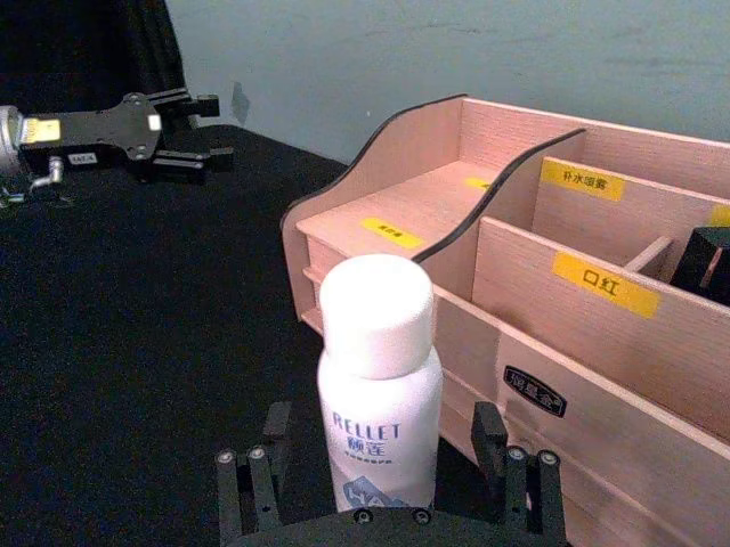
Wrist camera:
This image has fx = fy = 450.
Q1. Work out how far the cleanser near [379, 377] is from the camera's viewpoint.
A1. 13.9 centimetres

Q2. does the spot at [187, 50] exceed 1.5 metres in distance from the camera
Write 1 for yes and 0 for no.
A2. 0

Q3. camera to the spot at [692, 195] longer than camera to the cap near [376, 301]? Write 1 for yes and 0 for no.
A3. 1

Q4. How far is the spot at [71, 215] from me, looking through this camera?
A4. 54.5 centimetres

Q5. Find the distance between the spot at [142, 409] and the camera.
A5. 28.8 centimetres

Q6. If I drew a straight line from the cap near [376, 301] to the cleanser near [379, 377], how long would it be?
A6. 2.4 centimetres

